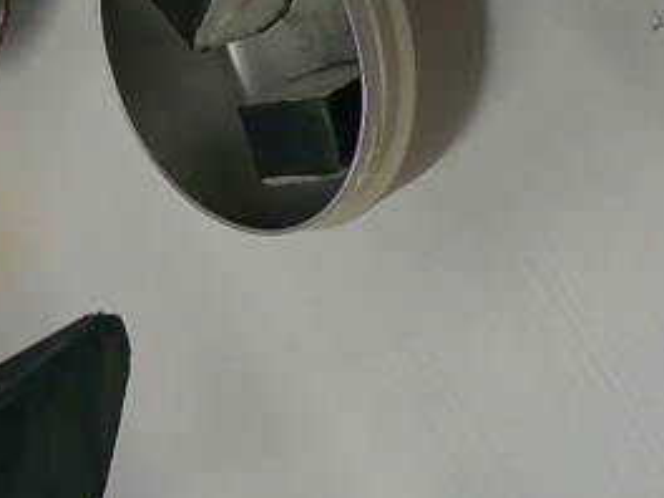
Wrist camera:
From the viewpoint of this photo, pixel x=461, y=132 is 30.5 cm away.
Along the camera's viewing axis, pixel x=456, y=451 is 36.5 cm out.
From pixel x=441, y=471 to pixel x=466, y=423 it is 3.0 cm.
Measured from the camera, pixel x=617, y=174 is 27.4 cm away.
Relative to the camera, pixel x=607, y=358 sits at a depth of 30.2 cm.
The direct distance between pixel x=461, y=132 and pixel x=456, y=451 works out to 12.6 cm.
